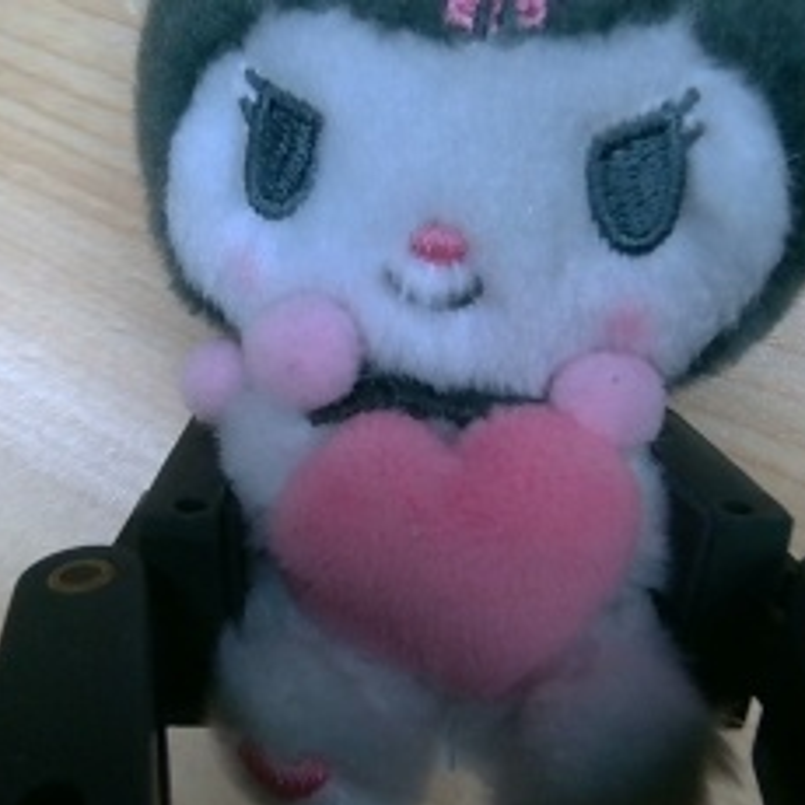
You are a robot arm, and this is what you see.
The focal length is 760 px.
How wide is the pink heart at column 453, row 547, for grasping purposes? Answer: 32 millimetres
Estimate depth: the plush toy. Answer: 71 millimetres
